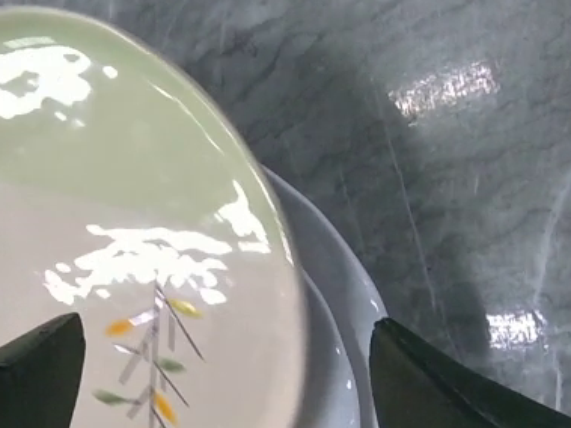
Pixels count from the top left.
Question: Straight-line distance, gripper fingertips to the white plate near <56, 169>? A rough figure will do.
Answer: Roughly 115 mm.

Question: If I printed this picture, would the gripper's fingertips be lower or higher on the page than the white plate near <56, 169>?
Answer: Lower.

